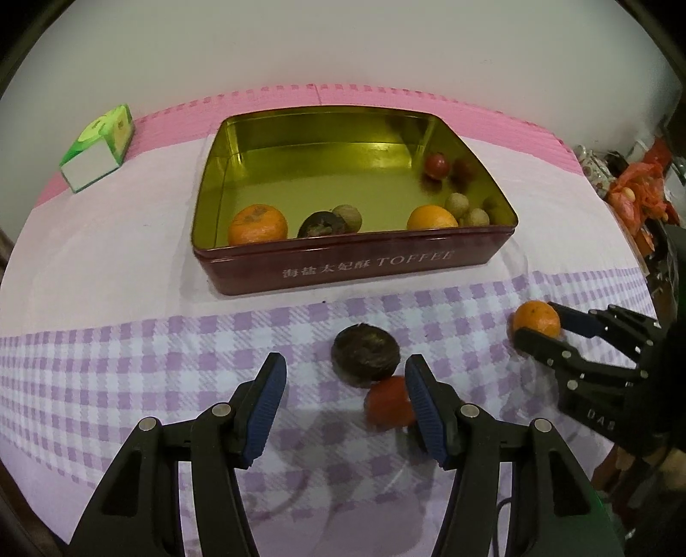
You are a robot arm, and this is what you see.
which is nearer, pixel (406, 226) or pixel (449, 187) Pixel (406, 226).
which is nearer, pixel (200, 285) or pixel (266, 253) Pixel (266, 253).
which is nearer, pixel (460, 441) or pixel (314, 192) Pixel (460, 441).
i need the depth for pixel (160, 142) About 0.257 m.
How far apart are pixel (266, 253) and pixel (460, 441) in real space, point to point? About 0.127 m.
